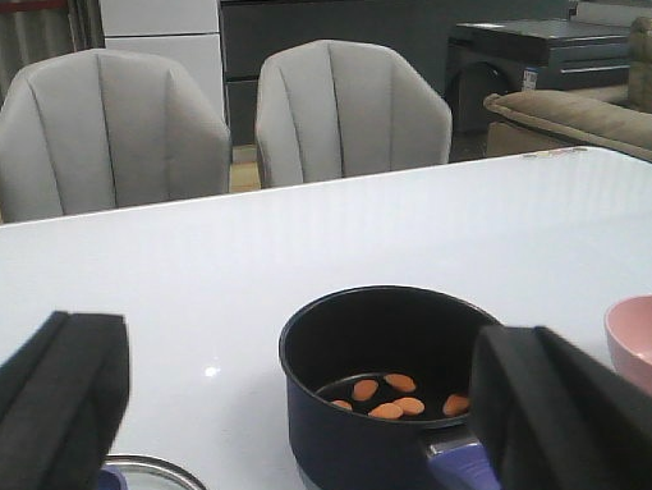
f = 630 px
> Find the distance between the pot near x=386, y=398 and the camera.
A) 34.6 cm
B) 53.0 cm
B
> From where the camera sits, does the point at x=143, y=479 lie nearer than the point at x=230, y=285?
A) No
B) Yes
B
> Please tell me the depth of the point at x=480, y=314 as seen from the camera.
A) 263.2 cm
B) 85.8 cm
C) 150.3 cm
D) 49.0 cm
D
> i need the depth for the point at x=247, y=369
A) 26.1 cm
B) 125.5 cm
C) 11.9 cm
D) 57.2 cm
D
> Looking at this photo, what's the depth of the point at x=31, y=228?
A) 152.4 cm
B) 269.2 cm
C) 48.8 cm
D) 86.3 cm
D
